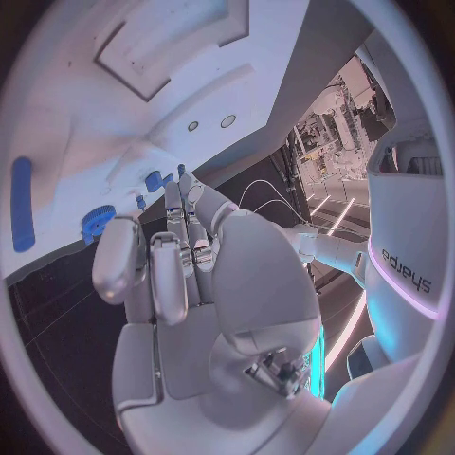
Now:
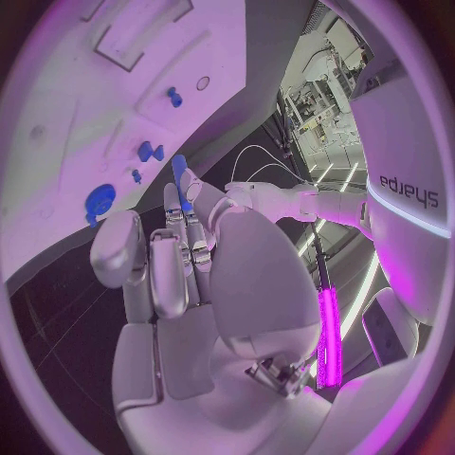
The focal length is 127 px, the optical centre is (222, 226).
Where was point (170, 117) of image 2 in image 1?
[185, 149]
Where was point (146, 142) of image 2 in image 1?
[156, 172]
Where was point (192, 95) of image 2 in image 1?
[214, 131]
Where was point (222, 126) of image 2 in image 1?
[233, 157]
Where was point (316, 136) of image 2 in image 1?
[316, 168]
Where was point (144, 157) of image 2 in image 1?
[152, 187]
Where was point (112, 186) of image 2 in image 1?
[113, 208]
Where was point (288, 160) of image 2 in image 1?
[290, 195]
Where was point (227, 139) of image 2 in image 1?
[234, 167]
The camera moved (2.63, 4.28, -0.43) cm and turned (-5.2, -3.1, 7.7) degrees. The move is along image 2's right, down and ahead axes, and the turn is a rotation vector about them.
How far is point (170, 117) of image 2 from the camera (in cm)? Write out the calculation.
In image 1: (185, 149)
Lens distortion: too large to triangulate
Depth by eye ≈ 15.9 cm
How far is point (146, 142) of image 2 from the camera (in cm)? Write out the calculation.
In image 1: (156, 172)
Lens distortion: too large to triangulate
Depth by eye ≈ 16.1 cm
